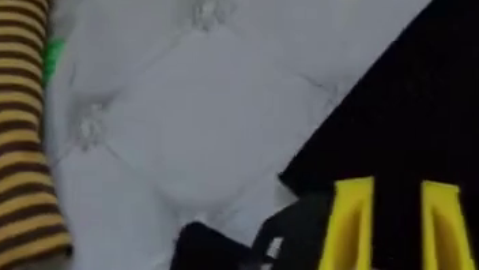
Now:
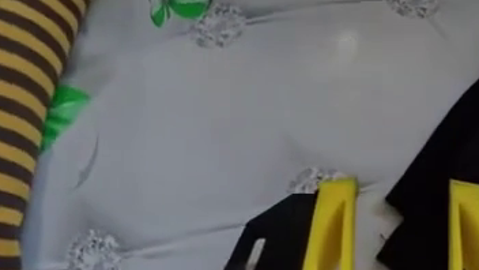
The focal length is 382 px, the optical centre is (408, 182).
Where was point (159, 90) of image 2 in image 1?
[106, 6]
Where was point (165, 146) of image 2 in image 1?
[116, 33]
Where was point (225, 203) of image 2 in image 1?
[157, 42]
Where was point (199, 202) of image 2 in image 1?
[142, 50]
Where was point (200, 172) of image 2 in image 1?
[139, 33]
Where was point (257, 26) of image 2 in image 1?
out of view
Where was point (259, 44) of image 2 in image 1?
out of view
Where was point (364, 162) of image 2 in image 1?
out of view
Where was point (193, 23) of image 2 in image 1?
out of view
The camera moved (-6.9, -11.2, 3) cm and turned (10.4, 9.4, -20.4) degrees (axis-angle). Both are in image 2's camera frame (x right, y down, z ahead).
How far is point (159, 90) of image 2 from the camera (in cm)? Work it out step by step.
Match in image 1: (106, 6)
Lens distortion: too large to triangulate
Depth by eye: about 16.0 cm
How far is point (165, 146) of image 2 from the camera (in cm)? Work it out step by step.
Match in image 1: (116, 33)
Lens distortion: too large to triangulate
Depth by eye: about 15.4 cm
